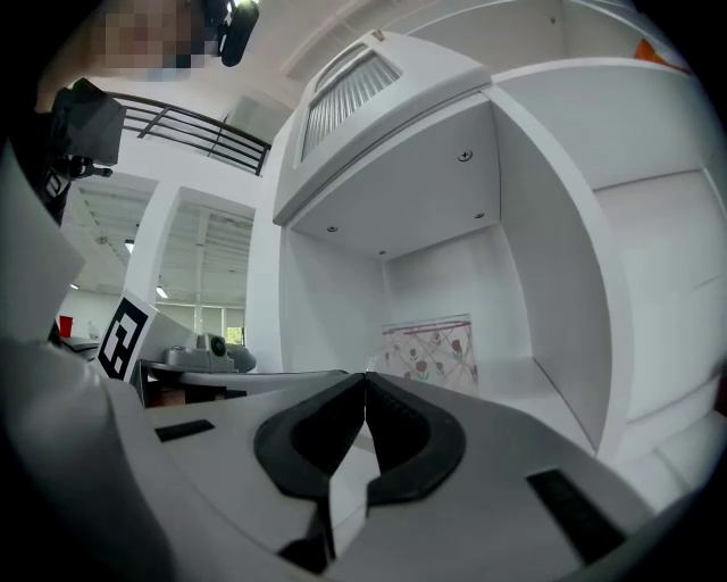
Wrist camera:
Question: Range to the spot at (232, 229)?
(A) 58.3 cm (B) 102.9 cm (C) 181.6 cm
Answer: C

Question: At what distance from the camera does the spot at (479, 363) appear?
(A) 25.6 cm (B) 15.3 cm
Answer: A

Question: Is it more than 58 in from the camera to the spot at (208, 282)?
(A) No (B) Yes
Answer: B

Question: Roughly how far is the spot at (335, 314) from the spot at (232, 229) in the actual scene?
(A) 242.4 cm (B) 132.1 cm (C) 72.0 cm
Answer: A

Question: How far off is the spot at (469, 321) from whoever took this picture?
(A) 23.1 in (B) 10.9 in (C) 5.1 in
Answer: B

